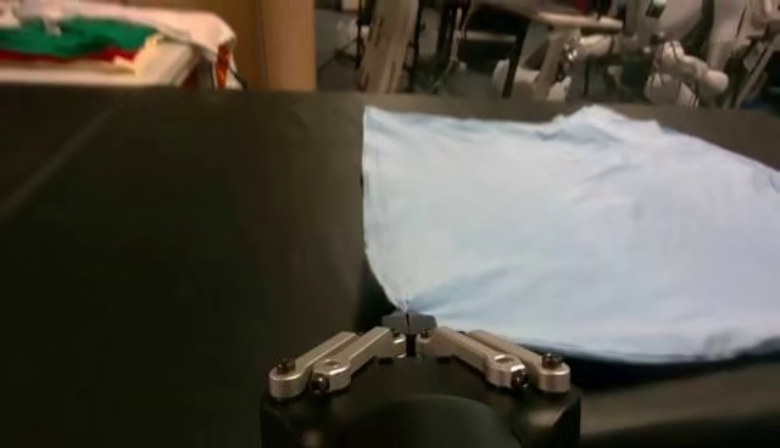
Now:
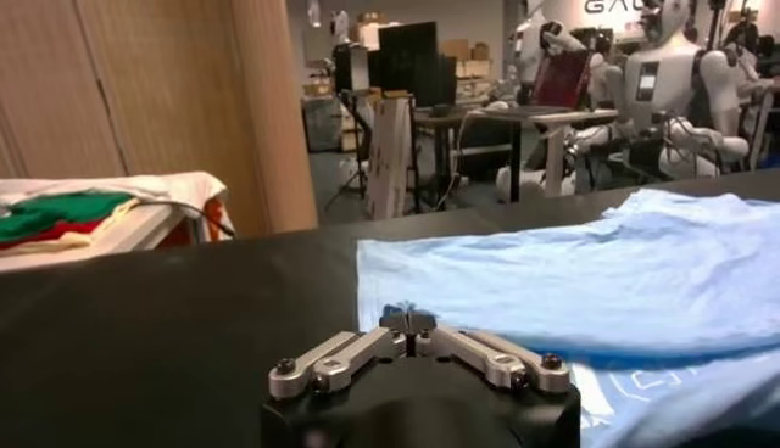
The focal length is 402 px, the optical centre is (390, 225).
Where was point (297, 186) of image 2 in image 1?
[299, 45]
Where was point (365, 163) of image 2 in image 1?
[365, 30]
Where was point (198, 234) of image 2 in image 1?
[212, 79]
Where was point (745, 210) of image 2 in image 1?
[657, 135]
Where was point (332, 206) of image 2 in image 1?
[324, 71]
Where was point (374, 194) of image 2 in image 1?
[370, 65]
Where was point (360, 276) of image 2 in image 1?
[364, 134]
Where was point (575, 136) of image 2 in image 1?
[578, 42]
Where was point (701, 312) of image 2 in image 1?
[582, 190]
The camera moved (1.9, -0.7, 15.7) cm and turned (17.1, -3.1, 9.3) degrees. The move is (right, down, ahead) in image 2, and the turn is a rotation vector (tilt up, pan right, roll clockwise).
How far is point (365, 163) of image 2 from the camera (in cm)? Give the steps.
In image 1: (365, 30)
Lens distortion: small
Corrected for the turn = (365, 30) rotated by (-17.1, 3.1, -9.3) degrees = (369, 167)
Shift in x = 369 - 365 = 4 px, too small to triangulate
Estimated depth: about 368.9 cm
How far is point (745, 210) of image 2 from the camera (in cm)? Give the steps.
In image 1: (657, 135)
Lens distortion: small
Corrected for the turn = (657, 135) rotated by (-17.1, 3.1, -9.3) degrees = (670, 211)
Shift in x = 670 - 745 = -75 px
Pixels from centre = 670 - 390 = 280 px
Depth = (focal length * move right - pixels from centre * move ahead) / shift = (402 * 1.9 - 280 * 15.7) / (-75) = (763.8 - 4396) / (-75) = -3632.2 / (-75) = 48.4 cm
